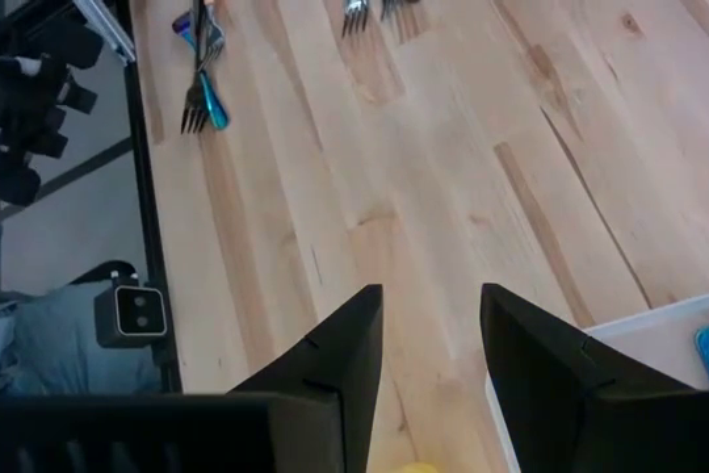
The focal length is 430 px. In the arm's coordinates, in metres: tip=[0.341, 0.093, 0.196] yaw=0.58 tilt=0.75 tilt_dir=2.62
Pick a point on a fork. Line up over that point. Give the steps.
Fork: pixel (357, 19)
Going straight down, the gripper lands at: (532, 341)
Error right in the image ≈ -0.132 m
Error up in the image ≈ 0.293 m
Image right, in the arm's axes = (cos(yaw), sin(yaw)) = (cos(0.58), sin(0.58)) = (0.836, 0.548)
Image up, in the arm's axes = (-sin(yaw), cos(yaw)) = (-0.548, 0.836)
Move = error right * image right + error up * image up = -0.132 * (0.836, 0.548) + 0.293 * (-0.548, 0.836) = (-0.271, 0.173) m
Goal = tip + move = (0.341, 0.093) + (-0.271, 0.173) = (0.070, 0.266) m
Distance to move = sqrt((-0.271)^2 + 0.173^2) = 0.322 m
Already lined up (within 0.02 m)? 0.322 >= 0.02, so no
